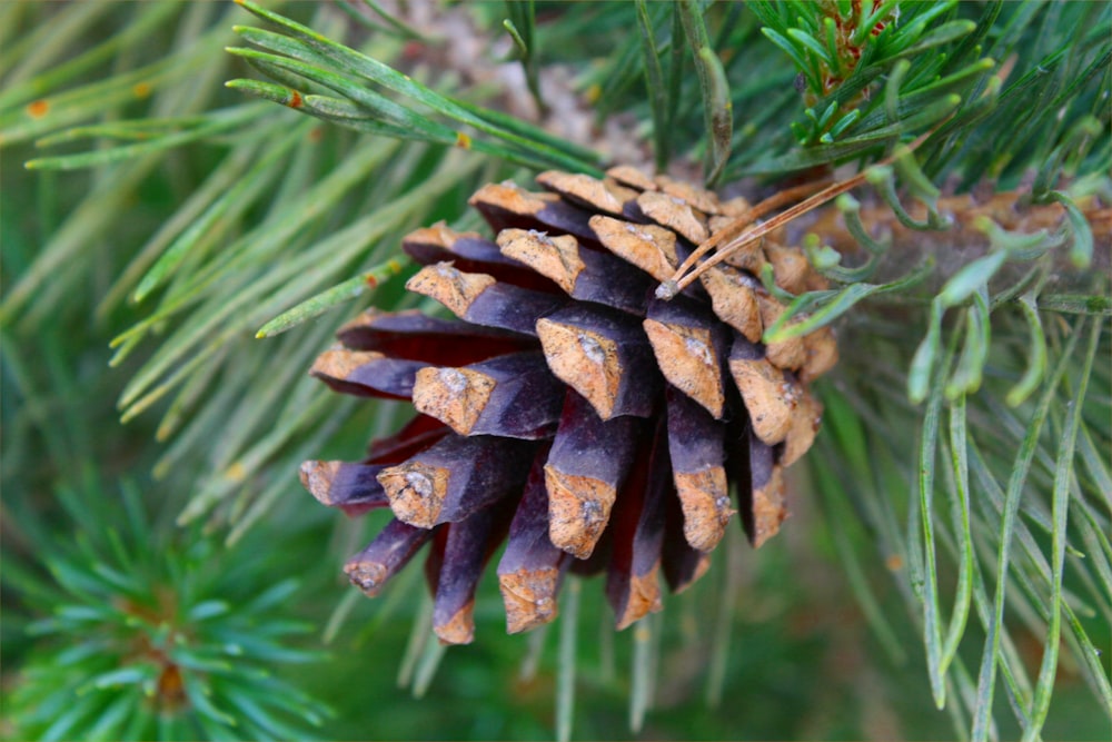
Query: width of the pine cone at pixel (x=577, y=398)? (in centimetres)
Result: 4.3 cm
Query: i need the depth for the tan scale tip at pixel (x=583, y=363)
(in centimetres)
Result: 12.2 cm
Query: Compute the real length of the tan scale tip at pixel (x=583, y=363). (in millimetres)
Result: 10 mm
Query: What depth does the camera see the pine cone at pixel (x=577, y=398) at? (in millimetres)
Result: 130 mm
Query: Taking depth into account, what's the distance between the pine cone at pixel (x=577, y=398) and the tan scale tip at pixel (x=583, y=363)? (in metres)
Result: 0.008 m
